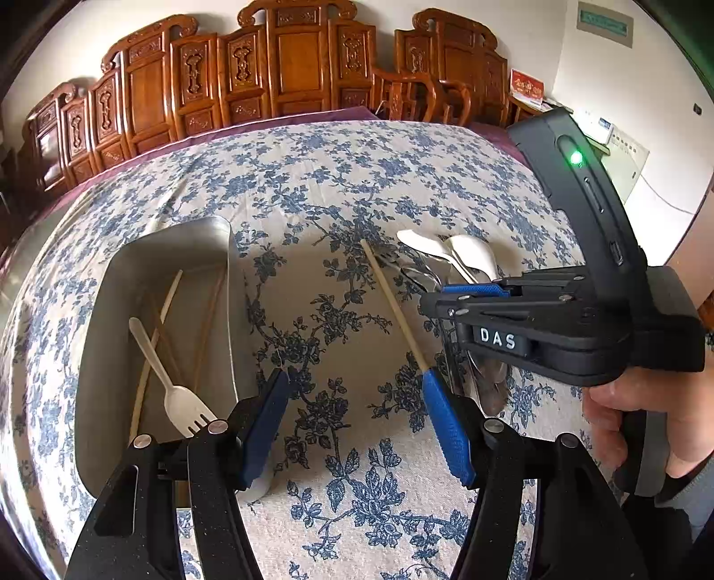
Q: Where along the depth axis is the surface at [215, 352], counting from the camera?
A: 18.3 cm
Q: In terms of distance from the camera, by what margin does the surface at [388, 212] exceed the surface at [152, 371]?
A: 13.7 cm
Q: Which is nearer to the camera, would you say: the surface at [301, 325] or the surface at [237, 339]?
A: the surface at [237, 339]
